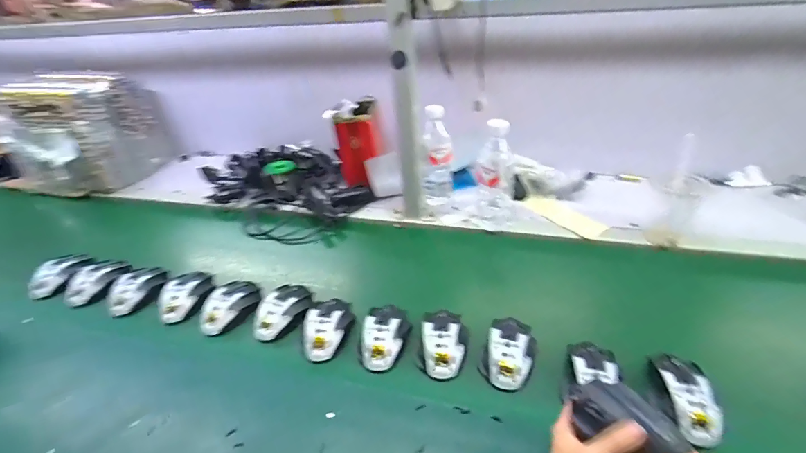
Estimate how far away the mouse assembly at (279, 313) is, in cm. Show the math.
Edge pixels: (255, 338), (306, 287)
Physical size ≈ 12.3 cm
Size in pixels = sqrt((306 - 255)^2 + (338 - 287)^2) = 72 px
Focal length ≈ 390 px
Depth = focal length * physical size / size in pixels = 390 * 12.3 / 72 = 66.6 cm
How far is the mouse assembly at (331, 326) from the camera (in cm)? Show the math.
Edge pixels: (328, 299), (328, 360)
Physical size ≈ 9.7 cm
Size in pixels = 360 - 299 = 61 px
Depth = focal length * physical size / size in pixels = 390 * 9.7 / 61 = 62.0 cm
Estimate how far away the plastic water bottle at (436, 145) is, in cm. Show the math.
Edge pixels: (437, 104), (439, 197)
Physical size ≈ 20.6 cm
Size in pixels = sqrt((439 - 437)^2 + (197 - 104)^2) = 93 px
Depth = focal length * physical size / size in pixels = 390 * 20.6 / 93 = 86.4 cm
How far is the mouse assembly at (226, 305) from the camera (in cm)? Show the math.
Edge pixels: (200, 330), (255, 284)
Physical size ≈ 12.6 cm
Size in pixels = sqrt((255 - 200)^2 + (330 - 284)^2) = 72 px
Depth = focal length * physical size / size in pixels = 390 * 12.6 / 72 = 68.2 cm
